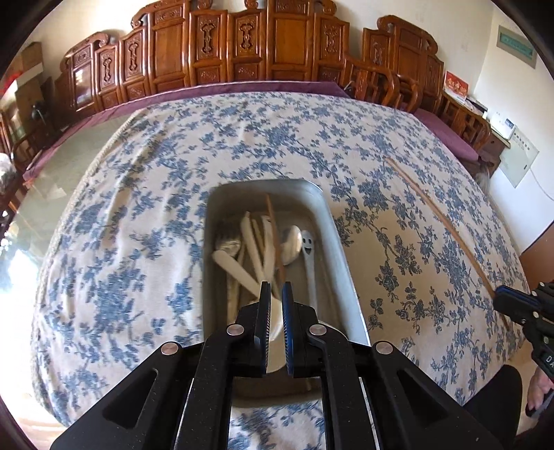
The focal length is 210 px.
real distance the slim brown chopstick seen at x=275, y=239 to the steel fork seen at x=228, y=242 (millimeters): 53
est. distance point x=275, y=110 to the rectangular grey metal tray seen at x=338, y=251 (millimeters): 421
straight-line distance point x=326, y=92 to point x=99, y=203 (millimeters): 1067
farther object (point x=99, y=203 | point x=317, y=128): point x=317, y=128
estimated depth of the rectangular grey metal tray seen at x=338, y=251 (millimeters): 186
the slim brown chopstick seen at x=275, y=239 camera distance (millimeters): 219
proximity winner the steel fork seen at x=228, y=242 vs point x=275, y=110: steel fork seen at x=228, y=242
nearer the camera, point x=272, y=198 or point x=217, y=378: point x=217, y=378
